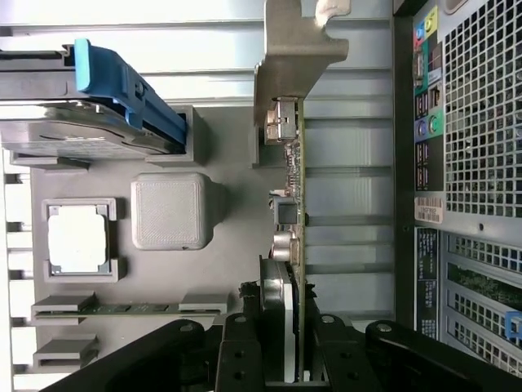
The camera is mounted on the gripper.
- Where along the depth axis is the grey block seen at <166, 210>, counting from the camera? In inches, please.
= 4.6
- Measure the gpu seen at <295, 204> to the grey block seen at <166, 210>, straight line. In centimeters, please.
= 5.1
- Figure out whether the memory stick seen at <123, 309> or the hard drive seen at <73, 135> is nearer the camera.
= hard drive
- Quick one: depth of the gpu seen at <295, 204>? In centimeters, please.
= 13.3
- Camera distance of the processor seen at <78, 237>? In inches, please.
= 9.5
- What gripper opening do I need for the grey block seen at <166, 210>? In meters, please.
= 0.029
